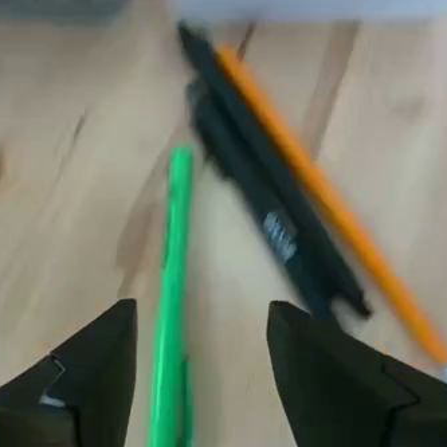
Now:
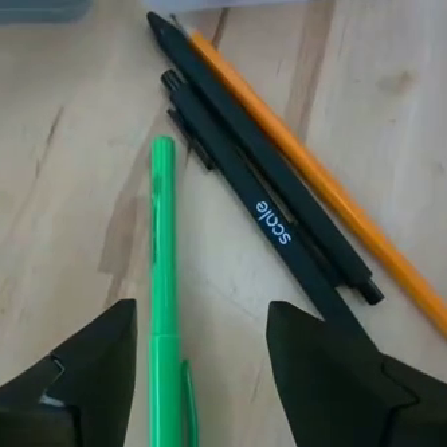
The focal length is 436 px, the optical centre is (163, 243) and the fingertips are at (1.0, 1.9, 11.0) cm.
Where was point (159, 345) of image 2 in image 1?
[163, 342]
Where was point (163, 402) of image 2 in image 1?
[163, 393]
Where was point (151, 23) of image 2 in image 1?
[181, 33]
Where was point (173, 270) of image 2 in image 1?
[182, 274]
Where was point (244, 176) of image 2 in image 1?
[256, 189]
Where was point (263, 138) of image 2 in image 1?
[277, 156]
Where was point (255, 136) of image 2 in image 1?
[269, 152]
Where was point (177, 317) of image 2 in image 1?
[182, 317]
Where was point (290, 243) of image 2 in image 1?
[293, 255]
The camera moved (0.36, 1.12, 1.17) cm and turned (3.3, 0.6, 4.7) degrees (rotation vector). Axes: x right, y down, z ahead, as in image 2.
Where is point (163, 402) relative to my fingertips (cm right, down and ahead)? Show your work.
Same point in image 1: (163, 393)
Lens distortion: small
Corrected for the turn = (163, 393) rotated by (-3.3, -0.6, -4.7) degrees = (172, 421)
Shift in y = 421 − 402 = 19 px
Pixels from centre = 421 − 243 = 178 px
Depth = (focal length × move down − pixels from centre × move ahead) ÷ shift = (436 × 1.12 − 178 × 1.17) ÷ 19 = (488.32 − 208.26) ÷ 19 = 280.06 ÷ 19 = 14.7 cm
Right of the camera = (x − centre x) × depth ÷ focal length = (163 − 163) × 14.7 ÷ 436 = 0.0 cm
Down from the camera = (y − centre y) × depth ÷ focal length = (402 − 243) × 14.7 ÷ 436 = 5.4 cm
Offset = (right, down, depth) − fingertips = (0.0, 5.4, 14.7) − (1.0, 1.9, 11.0) = (-1.0, 3.5, 3.7) cm
If I closed now, would that point be between the fingertips? no
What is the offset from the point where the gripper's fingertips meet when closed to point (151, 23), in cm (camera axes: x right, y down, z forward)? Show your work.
Same point in image 1: (181, 33)
Lens distortion: small
Corrected for the turn = (181, 33) rotated by (-3.3, -0.6, -4.7) degrees = (160, 63)
Shift in y = 63 − 23 = 40 px
Pixels from centre = 63 − 243 = -180 px
Depth = (focal length × move down − pixels from centre × move ahead) ÷ shift = (436 × 1.12 − (-180) × 1.17) ÷ 40 = (488.32 − (-210.6)) ÷ 40 = 698.92 ÷ 40 = 17.5 cm
Right of the camera = (x − centre x) × depth ÷ focal length = (151 − 163) × 17.5 ÷ 436 = -0.5 cm
Down from the camera = (y − centre y) × depth ÷ focal length = (23 − 243) × 17.5 ÷ 436 = -8.8 cm
Offset = (right, down, depth) − fingertips = (-0.5, -8.8, 17.5) − (1.0, 1.9, 11.0) = (-1.5, -10.7, 6.5) cm
If I closed now, would that point be between the fingertips? no
